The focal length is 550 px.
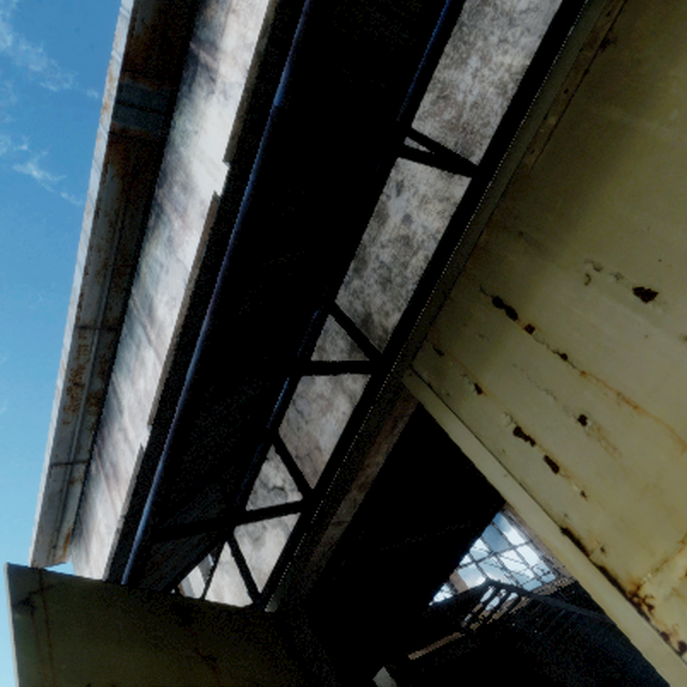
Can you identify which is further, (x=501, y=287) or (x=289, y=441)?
(x=289, y=441)

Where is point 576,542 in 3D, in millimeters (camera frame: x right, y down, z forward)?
(1180, 1007, 2852)

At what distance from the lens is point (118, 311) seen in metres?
8.97

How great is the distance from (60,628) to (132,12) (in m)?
6.77

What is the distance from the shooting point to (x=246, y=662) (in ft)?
13.8

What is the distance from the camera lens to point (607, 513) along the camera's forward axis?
2.73m

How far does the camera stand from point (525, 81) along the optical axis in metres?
3.01

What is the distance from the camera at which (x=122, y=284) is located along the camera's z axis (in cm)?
871

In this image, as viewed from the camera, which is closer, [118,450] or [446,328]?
[446,328]

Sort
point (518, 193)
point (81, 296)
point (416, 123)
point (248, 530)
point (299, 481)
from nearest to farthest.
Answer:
point (518, 193), point (416, 123), point (299, 481), point (248, 530), point (81, 296)

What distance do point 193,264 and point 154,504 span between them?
390 cm

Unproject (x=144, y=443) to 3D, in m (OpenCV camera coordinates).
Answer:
(-2.97, 1.47, 8.10)

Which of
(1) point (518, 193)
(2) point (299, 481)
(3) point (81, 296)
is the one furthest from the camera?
(3) point (81, 296)

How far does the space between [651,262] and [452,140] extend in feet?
5.01

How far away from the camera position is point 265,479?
5337 millimetres

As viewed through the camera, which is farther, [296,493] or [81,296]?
[81,296]

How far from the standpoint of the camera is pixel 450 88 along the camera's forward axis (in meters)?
3.53

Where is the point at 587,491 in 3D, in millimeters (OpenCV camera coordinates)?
(1216, 737, 2808)

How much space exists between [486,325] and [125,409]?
7.18 meters

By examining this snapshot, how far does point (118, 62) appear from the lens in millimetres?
6943

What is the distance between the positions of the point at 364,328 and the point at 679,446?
2.24m

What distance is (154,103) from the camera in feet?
24.1

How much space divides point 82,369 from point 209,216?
4452 mm
